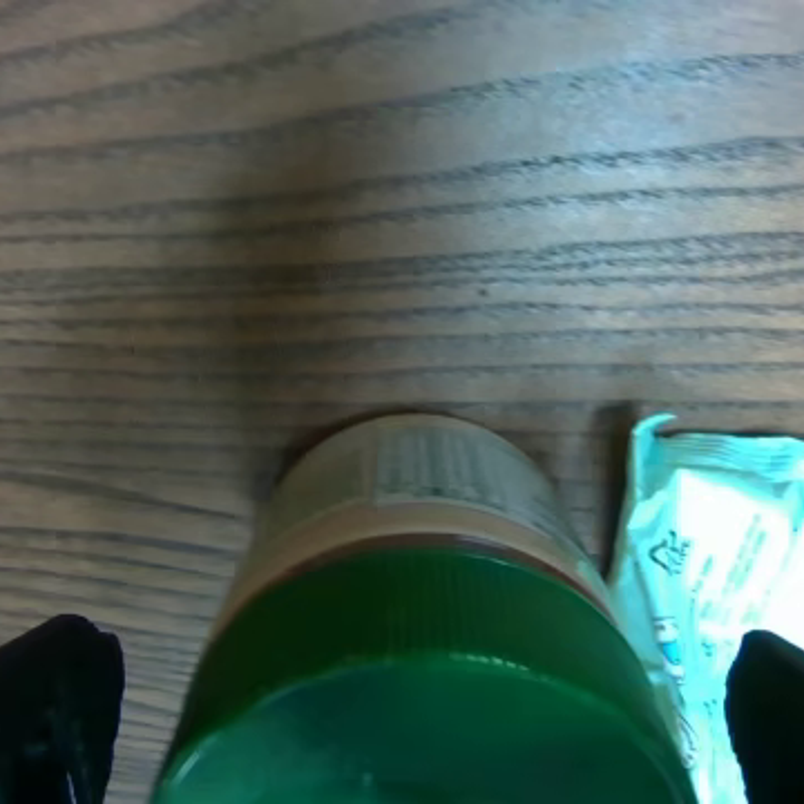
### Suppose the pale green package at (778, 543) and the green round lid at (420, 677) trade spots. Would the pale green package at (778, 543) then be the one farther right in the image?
no

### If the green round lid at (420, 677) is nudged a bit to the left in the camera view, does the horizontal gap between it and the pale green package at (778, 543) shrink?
no

